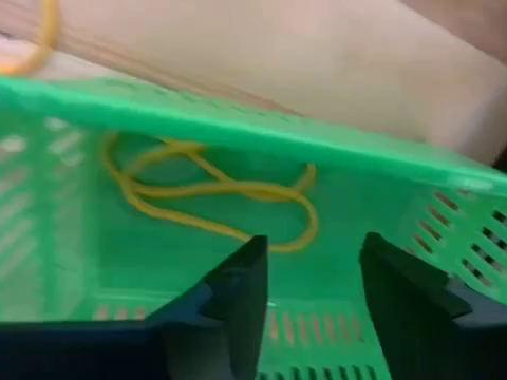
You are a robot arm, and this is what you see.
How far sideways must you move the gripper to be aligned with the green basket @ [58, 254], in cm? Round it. 8 centimetres left
